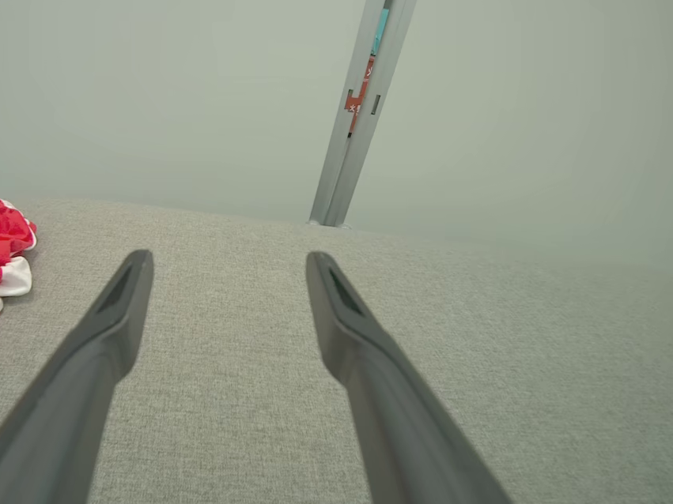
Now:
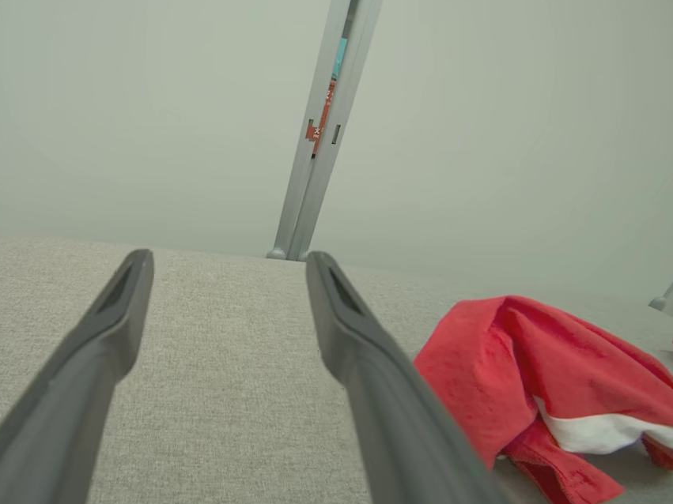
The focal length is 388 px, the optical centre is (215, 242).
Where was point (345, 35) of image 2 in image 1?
[387, 6]
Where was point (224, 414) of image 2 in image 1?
[271, 346]
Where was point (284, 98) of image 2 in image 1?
[324, 68]
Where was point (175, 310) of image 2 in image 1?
[223, 262]
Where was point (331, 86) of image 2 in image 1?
[372, 56]
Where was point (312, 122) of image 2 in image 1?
[352, 93]
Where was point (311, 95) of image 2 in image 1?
[352, 65]
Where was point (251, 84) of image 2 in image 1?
[292, 55]
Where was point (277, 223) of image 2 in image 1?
[313, 195]
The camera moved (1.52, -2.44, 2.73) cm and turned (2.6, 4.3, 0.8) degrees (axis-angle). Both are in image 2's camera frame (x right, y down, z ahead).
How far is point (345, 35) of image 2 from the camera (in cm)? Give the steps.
In image 1: (387, 6)
Lens distortion: small
Without the rotation = (387, 6) rotated by (-2.6, -4.3, -0.8) degrees = (346, 34)
Parallax in x = 346 - 345 = 1 px, too small to triangulate
Estimated depth ≈ 63.6 cm
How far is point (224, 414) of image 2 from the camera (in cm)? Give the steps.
In image 1: (271, 346)
Lens distortion: small
Without the rotation = (271, 346) rotated by (-2.6, -4.3, -0.8) degrees = (244, 364)
Parallax in y = 364 - 414 = -50 px
Pixels from centre = 364 - 242 = 122 px
Depth = (focal length * move down - pixels from centre * move ahead) / parallax = (388 * (-2.44) - 122 * 2.73) / (-50) = (-946.72 - 333.06) / (-50) = -1279.78 / (-50) = 25.6 cm
